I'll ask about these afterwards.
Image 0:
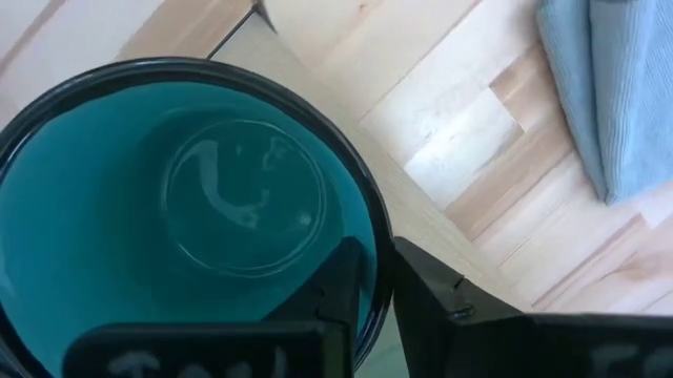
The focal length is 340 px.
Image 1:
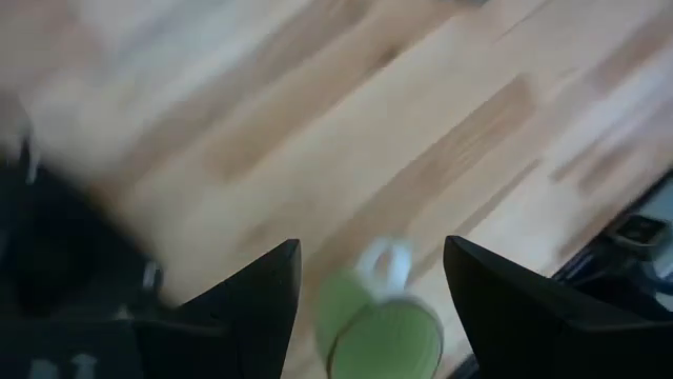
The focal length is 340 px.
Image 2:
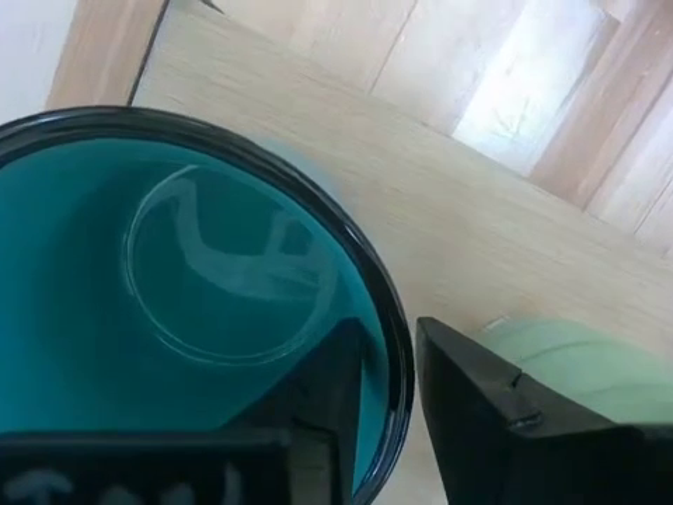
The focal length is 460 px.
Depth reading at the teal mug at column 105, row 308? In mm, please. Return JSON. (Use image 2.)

{"value_mm": 144}

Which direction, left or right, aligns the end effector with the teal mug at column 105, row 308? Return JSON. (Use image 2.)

{"value": "left"}

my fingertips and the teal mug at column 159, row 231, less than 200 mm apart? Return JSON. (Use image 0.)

{"value": true}

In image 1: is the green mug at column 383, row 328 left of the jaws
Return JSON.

{"value": false}

